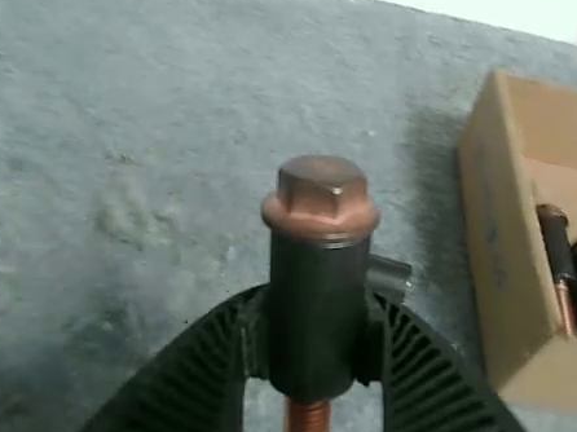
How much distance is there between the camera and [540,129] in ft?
0.984

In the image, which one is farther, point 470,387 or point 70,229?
point 70,229

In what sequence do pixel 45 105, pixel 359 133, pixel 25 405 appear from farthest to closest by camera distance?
pixel 359 133 > pixel 45 105 > pixel 25 405

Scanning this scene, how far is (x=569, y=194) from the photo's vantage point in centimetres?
29.8

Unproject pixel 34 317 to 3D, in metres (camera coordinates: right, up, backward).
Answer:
(-0.085, -0.034, -0.209)

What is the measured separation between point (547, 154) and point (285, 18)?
18.5cm

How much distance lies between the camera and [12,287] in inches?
8.47

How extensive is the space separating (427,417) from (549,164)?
0.266m

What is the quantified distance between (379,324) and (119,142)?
0.648ft

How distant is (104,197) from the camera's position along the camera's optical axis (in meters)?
0.249

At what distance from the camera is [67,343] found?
0.670ft

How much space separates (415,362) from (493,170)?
0.560 ft

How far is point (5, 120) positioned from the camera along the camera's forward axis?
0.271 metres

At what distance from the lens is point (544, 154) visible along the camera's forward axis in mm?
311

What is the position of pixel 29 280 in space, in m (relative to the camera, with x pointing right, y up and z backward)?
(-0.091, -0.022, -0.218)

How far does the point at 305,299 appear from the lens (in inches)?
3.96

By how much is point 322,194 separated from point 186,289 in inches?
5.60

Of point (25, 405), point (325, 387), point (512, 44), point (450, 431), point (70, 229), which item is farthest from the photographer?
point (512, 44)

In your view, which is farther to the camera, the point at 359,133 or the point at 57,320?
the point at 359,133

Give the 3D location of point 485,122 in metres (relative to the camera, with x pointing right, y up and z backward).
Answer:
(0.095, 0.045, -0.273)

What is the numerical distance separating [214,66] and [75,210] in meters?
0.125

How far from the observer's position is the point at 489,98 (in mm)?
273

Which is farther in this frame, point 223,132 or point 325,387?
point 223,132
